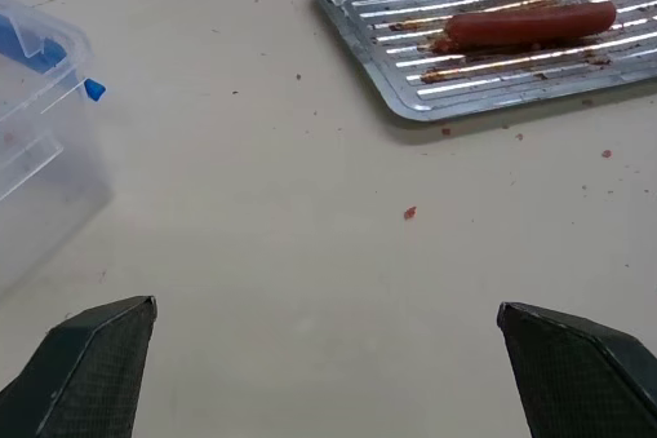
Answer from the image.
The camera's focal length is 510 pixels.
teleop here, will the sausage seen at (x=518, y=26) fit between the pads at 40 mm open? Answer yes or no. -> Yes.
